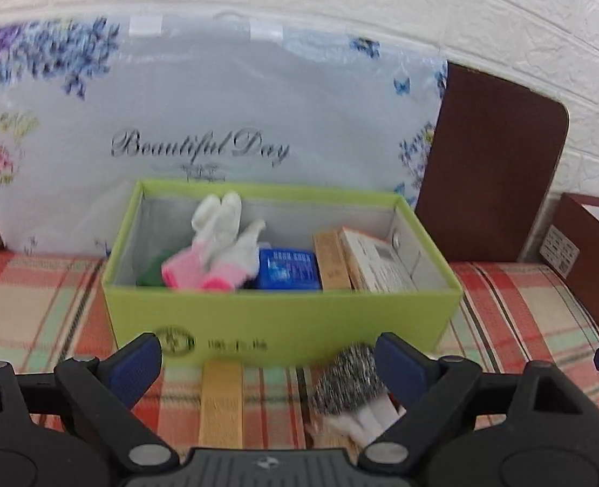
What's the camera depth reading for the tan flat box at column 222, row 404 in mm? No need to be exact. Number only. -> 263
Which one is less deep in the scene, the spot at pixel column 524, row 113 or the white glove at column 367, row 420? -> white glove at column 367, row 420
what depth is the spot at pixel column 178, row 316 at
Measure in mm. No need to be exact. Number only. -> 269
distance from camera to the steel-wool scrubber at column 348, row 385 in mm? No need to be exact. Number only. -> 271
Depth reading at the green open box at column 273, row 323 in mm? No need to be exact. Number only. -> 286
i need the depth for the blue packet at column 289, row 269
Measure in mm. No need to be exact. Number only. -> 347
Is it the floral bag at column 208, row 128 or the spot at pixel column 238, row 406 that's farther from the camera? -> floral bag at column 208, row 128
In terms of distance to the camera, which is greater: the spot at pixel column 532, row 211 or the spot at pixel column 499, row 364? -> spot at pixel column 532, row 211
